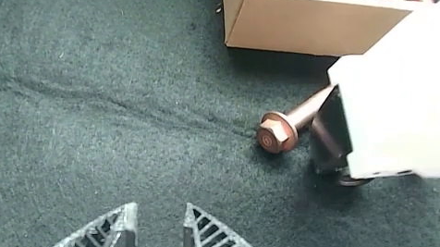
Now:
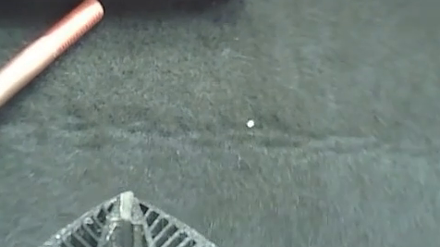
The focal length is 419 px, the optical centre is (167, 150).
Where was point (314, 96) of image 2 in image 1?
out of view
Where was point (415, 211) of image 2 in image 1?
out of view
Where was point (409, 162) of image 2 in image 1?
out of view
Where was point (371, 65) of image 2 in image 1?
out of view
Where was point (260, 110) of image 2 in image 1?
out of view
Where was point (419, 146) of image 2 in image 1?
out of view
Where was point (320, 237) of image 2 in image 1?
out of view
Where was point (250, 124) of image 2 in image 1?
out of view
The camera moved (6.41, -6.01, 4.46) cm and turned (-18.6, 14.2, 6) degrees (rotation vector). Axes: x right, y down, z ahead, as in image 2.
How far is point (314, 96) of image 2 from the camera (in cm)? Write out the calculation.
Same point in image 1: out of view, so can't triangulate
Depth by eye ≈ 19.4 cm
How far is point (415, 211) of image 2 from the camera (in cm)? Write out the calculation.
Same point in image 1: out of view, so can't triangulate
Depth by eye ≈ 20.7 cm
